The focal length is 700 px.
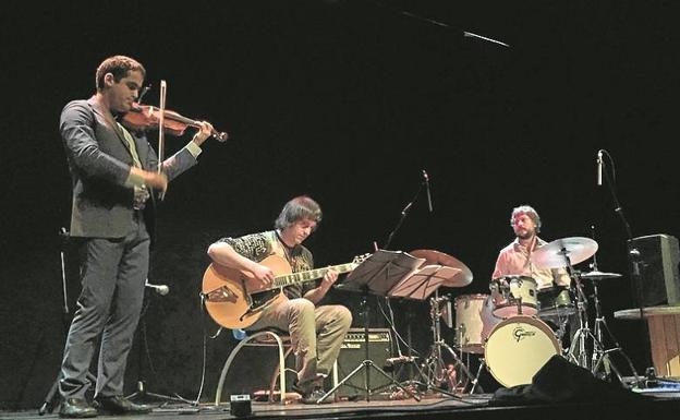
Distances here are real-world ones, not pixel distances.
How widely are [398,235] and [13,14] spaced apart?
3.76m

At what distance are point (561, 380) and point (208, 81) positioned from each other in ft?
11.5

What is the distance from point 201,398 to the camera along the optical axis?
5141 mm

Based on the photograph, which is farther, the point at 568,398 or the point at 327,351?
the point at 327,351

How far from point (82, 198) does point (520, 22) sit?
454cm

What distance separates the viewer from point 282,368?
427cm

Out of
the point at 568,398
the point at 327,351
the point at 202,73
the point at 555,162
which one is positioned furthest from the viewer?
the point at 555,162

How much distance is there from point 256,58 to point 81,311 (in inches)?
127

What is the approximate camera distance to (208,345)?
530 cm

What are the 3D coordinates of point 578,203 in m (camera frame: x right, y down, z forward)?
(2.48, -0.07, 7.27)

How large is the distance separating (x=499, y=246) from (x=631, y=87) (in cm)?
207

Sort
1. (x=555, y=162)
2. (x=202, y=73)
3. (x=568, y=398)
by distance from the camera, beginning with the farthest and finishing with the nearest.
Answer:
1. (x=555, y=162)
2. (x=202, y=73)
3. (x=568, y=398)

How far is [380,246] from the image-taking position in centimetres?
637

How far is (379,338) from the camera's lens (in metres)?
5.30

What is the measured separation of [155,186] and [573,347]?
3.81 meters

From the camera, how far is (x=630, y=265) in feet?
18.7

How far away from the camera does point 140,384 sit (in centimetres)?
446

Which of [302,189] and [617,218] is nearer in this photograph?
[302,189]

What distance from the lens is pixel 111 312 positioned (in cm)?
334

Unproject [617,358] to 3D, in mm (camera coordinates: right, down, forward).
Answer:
(2867, 1532, 7227)

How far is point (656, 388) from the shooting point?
475 cm

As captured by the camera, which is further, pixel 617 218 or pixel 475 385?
pixel 617 218

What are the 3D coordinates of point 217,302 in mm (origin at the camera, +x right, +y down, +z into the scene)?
(-782, 590, 4457)
